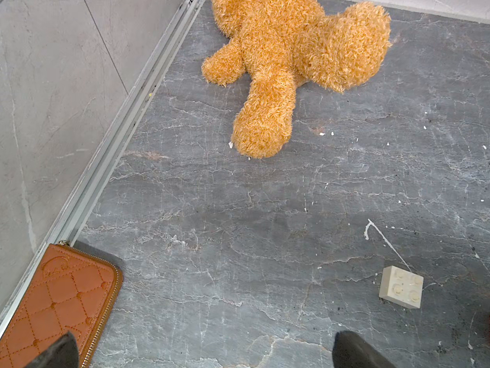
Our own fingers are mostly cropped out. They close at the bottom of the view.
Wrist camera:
### Would you say the white square brick is left or right of the gripper?
Right.

### Would the hand remain short of the brown wallet following a 10 centimeters forward move along its axis?
Yes.

### Relative to where the hand is now, is the brown wallet left or right?
Left.

### After going 8 centimeters forward, am I still short of the white square brick?
Yes.

